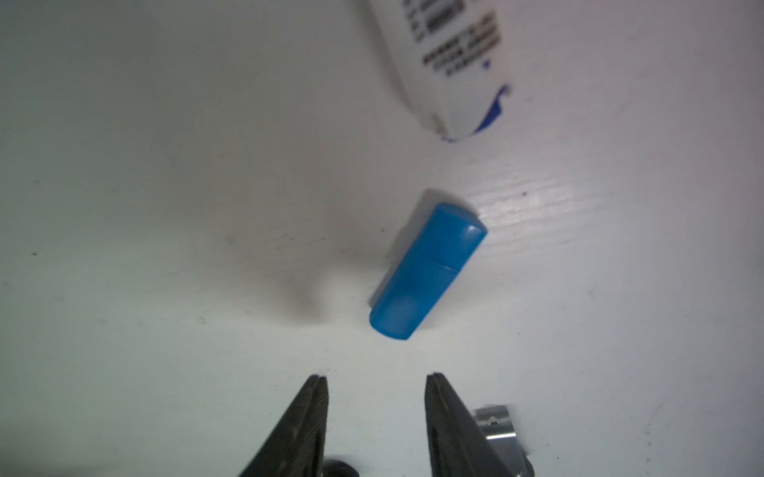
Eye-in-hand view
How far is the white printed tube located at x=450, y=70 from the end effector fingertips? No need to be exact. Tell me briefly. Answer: Approximately 4 inches.
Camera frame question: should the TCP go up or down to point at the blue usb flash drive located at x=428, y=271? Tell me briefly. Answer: Up, in its own frame.
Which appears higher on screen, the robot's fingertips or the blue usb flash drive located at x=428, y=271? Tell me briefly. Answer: The blue usb flash drive located at x=428, y=271 is higher in the image.
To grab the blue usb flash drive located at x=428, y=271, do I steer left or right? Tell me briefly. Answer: Right, that's it.
